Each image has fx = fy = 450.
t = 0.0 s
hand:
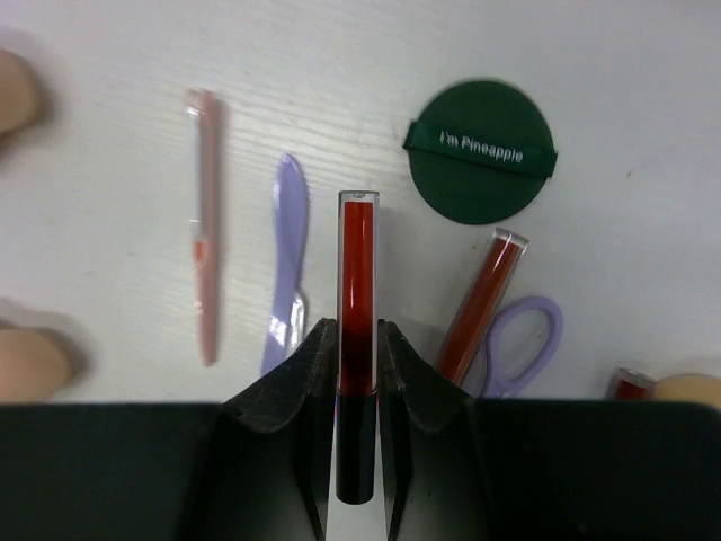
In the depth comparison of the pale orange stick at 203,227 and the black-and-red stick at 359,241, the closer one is the black-and-red stick.
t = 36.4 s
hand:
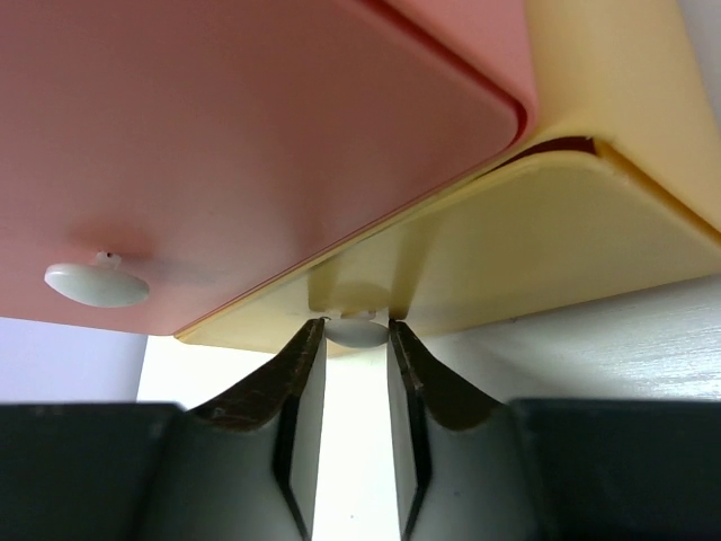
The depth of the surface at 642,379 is 10.9cm.
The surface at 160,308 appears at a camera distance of 14.1cm.
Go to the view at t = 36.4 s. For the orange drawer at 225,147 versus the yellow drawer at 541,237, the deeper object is the yellow drawer.
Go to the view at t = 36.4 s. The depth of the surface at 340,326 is 14.1cm.
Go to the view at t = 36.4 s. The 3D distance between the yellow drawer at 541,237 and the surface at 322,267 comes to 4.6cm.
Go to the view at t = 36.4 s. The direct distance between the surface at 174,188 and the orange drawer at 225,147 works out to 1.6cm.
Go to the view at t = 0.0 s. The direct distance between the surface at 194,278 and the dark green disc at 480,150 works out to 12.0cm.
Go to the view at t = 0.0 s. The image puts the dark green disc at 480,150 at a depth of 15.9cm.
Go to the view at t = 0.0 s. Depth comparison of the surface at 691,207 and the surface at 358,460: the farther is the surface at 691,207.
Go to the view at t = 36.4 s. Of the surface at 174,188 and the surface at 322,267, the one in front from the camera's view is the surface at 174,188.
